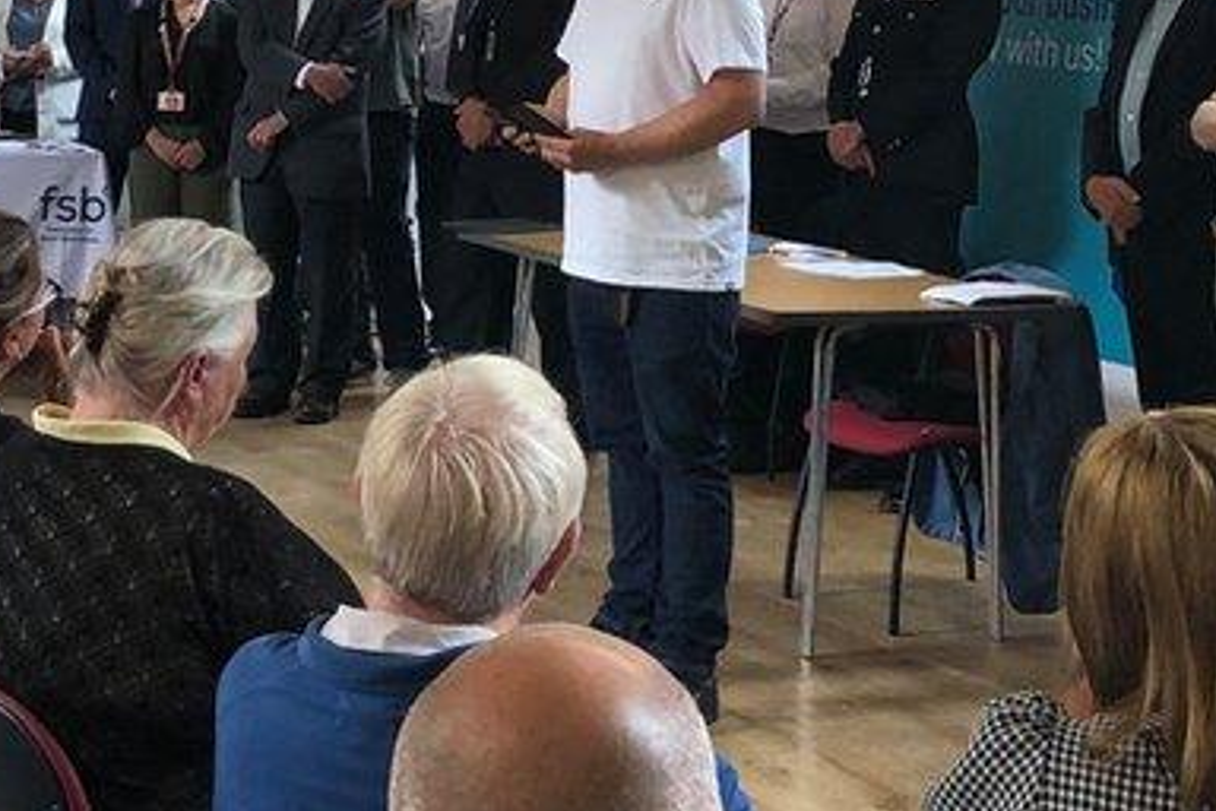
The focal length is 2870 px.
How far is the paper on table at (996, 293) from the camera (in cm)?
602.0
